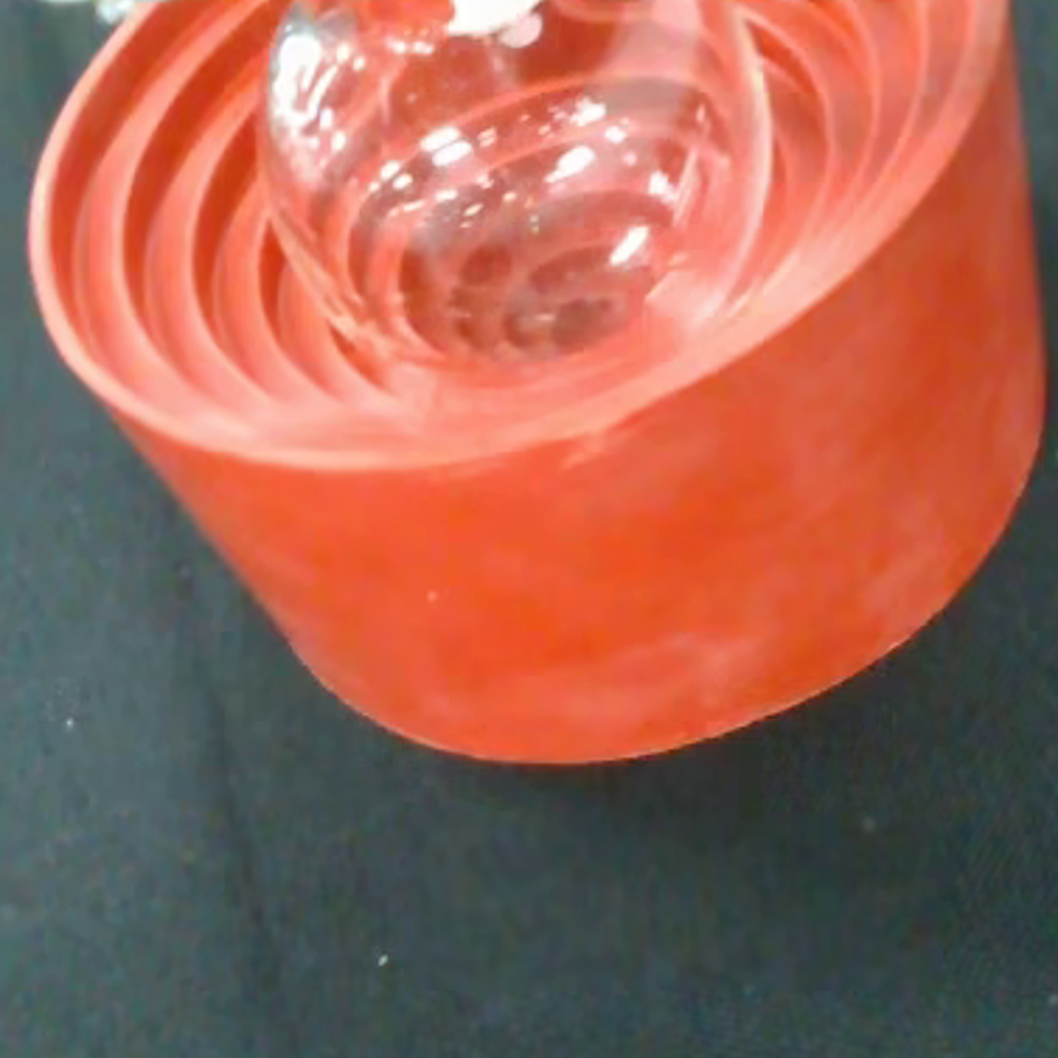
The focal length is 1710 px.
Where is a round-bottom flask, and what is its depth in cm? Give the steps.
Location: (512, 152)
Edge pixels: (262, 148), (770, 148)
Size in pixels = 770 − 262 = 508 px
Real size ≈ 4.8 cm
Depth = focal length × real size / size in pixels = 1710 × 4.8 / 508 = 16.2 cm
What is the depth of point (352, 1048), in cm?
16.3
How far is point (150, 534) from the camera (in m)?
0.210
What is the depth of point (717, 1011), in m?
0.155
